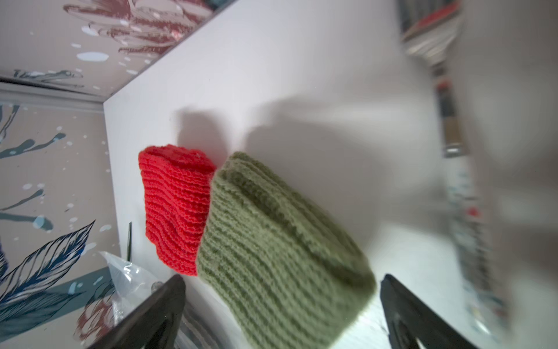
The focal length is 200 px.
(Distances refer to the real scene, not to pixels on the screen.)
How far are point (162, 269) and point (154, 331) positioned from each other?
0.355m

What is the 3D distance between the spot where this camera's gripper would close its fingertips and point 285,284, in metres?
0.020

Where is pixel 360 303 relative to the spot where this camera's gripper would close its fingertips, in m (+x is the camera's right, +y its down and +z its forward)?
(0.040, 0.010, 0.002)

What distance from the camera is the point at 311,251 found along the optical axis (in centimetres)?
10.4

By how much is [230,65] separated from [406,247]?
20.4 centimetres

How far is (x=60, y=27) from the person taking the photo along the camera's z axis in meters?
0.280

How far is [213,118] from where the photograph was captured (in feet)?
0.731

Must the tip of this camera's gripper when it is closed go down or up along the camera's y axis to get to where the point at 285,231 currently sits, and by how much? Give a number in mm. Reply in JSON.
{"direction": "up", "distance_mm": 19}

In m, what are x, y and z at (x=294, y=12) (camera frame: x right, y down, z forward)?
(0.011, -0.113, 0.147)

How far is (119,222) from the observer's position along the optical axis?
20.96 inches

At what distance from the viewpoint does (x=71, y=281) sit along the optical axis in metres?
0.545

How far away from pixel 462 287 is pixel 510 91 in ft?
0.298

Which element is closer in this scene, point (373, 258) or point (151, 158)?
point (373, 258)

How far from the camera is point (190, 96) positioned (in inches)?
9.75

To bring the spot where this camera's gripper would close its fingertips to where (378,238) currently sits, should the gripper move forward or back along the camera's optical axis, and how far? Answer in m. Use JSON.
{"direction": "forward", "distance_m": 0.031}

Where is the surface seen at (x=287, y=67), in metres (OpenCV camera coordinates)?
(0.007, -0.078, 0.155)

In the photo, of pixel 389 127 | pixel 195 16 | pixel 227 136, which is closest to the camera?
pixel 389 127

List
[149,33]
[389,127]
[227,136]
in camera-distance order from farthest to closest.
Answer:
[149,33] → [227,136] → [389,127]

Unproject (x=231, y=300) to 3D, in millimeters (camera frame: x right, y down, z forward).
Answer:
(-33, 84, 137)

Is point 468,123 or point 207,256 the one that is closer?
point 468,123

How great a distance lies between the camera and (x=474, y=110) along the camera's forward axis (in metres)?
0.093

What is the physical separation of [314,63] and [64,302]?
2.746ft

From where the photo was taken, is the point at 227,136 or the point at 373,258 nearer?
the point at 373,258

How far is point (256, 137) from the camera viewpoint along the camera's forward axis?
7.24 inches

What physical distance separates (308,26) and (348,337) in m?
0.214

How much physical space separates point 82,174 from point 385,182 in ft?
2.491

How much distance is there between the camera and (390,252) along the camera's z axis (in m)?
0.123
